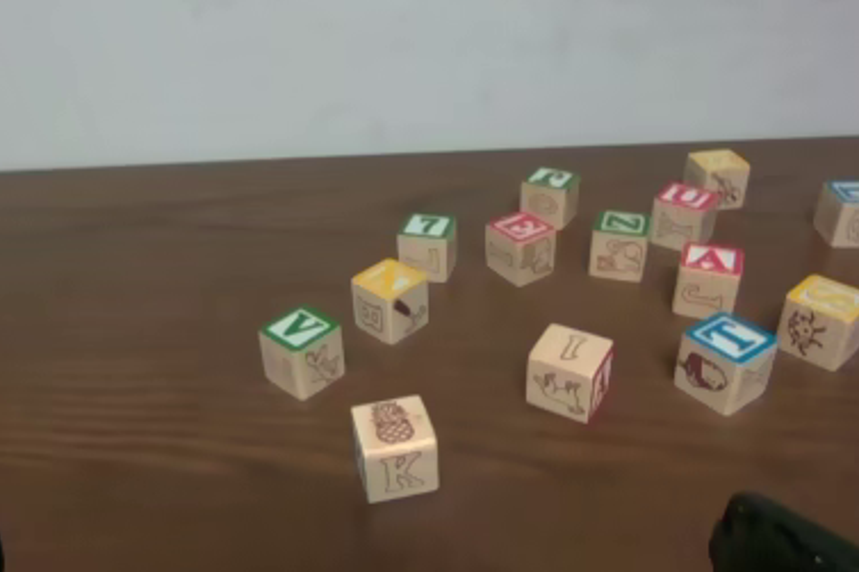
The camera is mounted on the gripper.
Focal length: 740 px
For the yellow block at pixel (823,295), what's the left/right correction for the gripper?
227 mm right
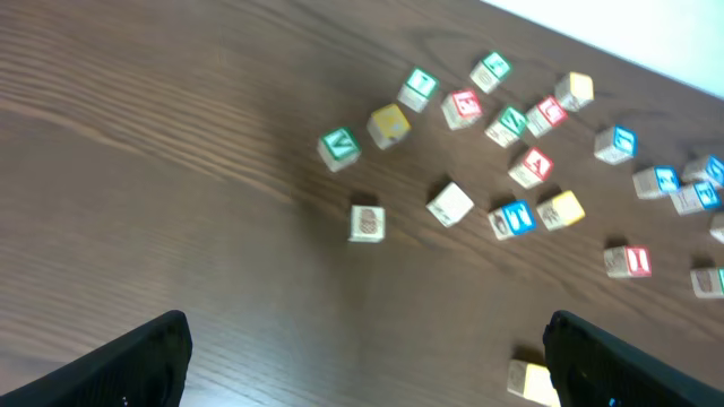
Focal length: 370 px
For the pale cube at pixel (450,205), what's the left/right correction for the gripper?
87 mm right
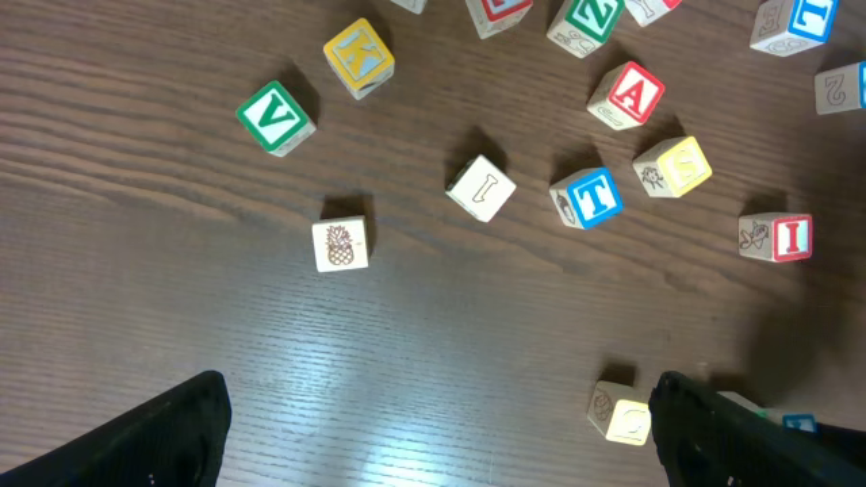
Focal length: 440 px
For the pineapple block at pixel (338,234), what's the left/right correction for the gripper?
57 mm left
